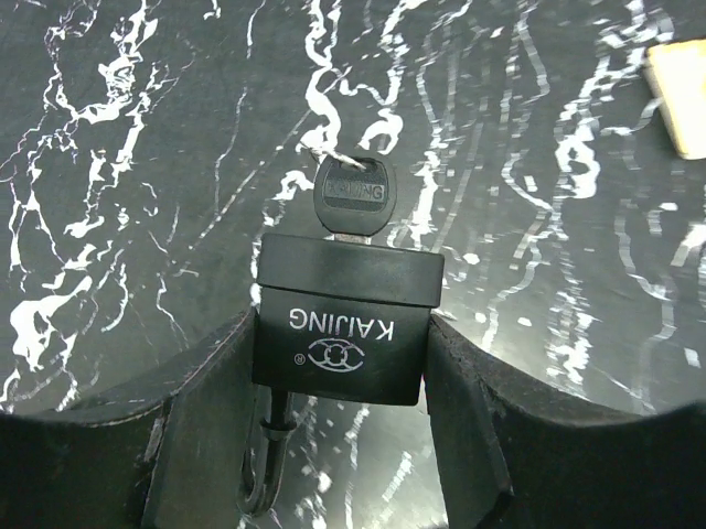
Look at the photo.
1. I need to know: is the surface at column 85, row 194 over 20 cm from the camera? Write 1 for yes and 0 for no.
1
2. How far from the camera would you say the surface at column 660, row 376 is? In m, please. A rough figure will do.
0.25 m
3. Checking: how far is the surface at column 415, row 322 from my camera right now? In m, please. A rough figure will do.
0.13 m
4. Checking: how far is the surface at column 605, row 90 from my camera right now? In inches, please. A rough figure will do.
12 in
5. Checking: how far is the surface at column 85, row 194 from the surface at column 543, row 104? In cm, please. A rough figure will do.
30 cm
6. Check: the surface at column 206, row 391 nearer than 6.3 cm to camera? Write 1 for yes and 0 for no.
0
